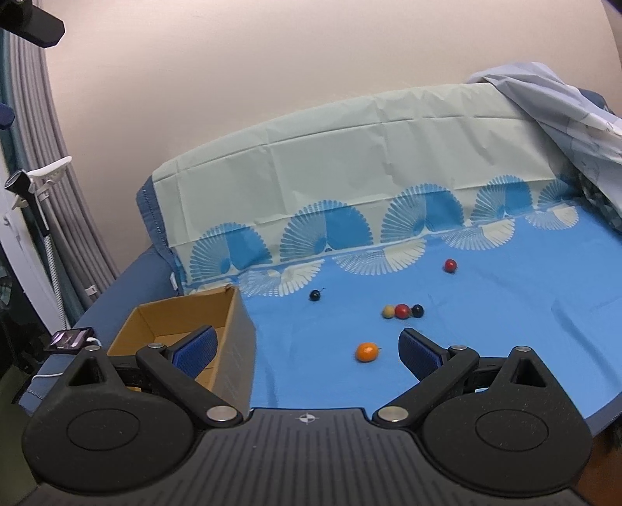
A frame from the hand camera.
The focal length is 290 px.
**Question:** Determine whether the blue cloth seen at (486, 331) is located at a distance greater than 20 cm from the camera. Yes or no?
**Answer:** Yes.

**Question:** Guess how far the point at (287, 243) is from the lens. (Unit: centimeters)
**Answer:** 83.3

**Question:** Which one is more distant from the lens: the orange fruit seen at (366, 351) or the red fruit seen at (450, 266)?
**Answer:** red fruit

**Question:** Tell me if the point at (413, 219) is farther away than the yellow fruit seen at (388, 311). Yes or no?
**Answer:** Yes.

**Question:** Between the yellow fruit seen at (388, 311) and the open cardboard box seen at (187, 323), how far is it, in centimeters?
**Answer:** 45.8

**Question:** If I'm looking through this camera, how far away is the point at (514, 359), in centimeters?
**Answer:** 7.3

